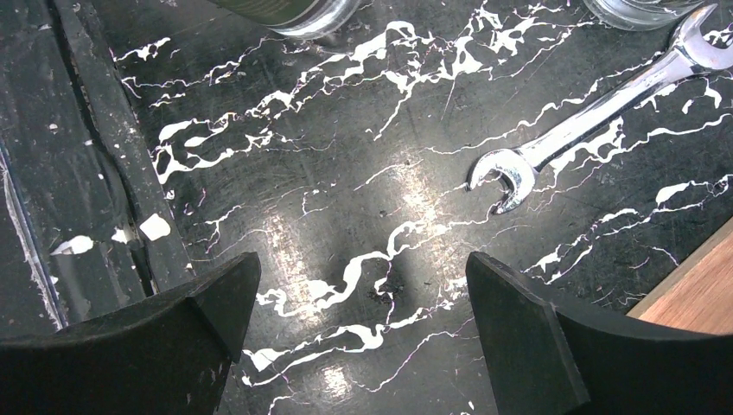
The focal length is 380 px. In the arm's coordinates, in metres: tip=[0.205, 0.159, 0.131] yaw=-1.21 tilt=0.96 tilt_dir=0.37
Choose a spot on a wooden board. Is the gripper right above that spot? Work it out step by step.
Wooden board: pixel (688, 304)
Where the gripper would land: (363, 252)
Error right in the picture ≈ 0.219 m
Error up in the picture ≈ -0.035 m
Picture right, in the arm's axes = (cos(yaw), sin(yaw)) = (cos(-1.21), sin(-1.21)) = (0.353, -0.936)
Picture up, in the arm's axes = (-sin(yaw), cos(yaw)) = (0.936, 0.353)
Move = error right × picture right + error up × picture up = 0.219 × (0.353, -0.936) + (-0.035) × (0.936, 0.353) = (0.045, -0.217) m
Goal = tip + move = (0.205, 0.159) + (0.045, -0.217) = (0.250, -0.058) m
Length of the move = √(0.045² + (-0.217)²) = 0.222 m
Lined up (within 0.02 m)? 0.222 ≥ 0.02, so no
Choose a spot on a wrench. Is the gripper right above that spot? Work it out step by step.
Wrench: pixel (693, 58)
Where the gripper would land: (363, 252)
Error right in the picture ≈ 0.239 m
Error up in the picture ≈ 0.138 m
Picture right, in the arm's axes = (cos(yaw), sin(yaw)) = (cos(-1.21), sin(-1.21)) = (0.353, -0.936)
Picture up, in the arm's axes = (-sin(yaw), cos(yaw)) = (0.936, 0.353)
Move = error right × picture right + error up × picture up = 0.239 × (0.353, -0.936) + 0.138 × (0.936, 0.353) = (0.214, -0.175) m
Goal = tip + move = (0.205, 0.159) + (0.214, -0.175) = (0.419, -0.016) m
Length of the move = √(0.214² + (-0.175)²) = 0.276 m
Lined up (within 0.02 m)? 0.276 ≥ 0.02, so no
